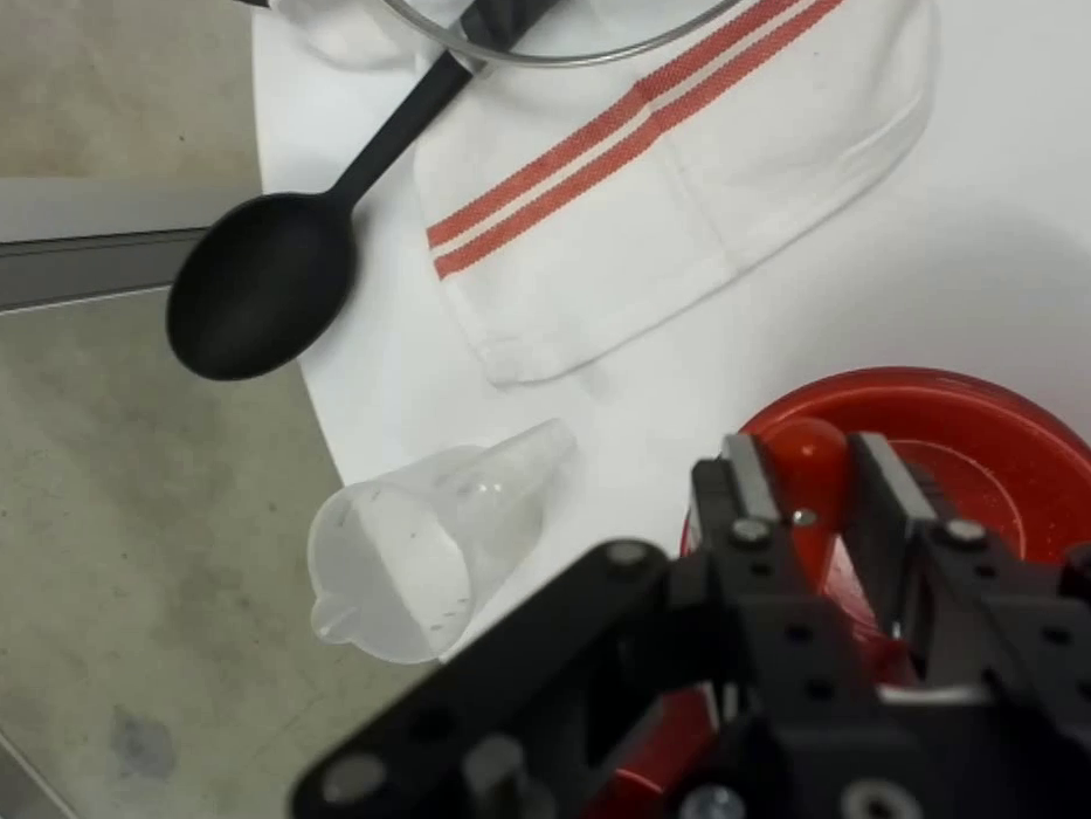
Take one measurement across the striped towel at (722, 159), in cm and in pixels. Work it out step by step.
Actual size ≈ 24.0 cm
Edges: (432, 251), (932, 93)
Size in pixels = sqrt((932 - 432)^2 + (251 - 93)^2) = 524 px
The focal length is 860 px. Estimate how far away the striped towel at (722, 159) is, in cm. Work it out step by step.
Depth = focal length * actual size / size in pixels = 860 * 24.0 / 524 = 39.4 cm
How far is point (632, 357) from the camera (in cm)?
40.8
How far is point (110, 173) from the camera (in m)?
1.476
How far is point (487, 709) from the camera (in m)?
0.091
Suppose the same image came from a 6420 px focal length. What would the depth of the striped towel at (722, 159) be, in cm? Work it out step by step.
Depth = focal length * actual size / size in pixels = 6420 * 24.0 / 524 = 294.0 cm
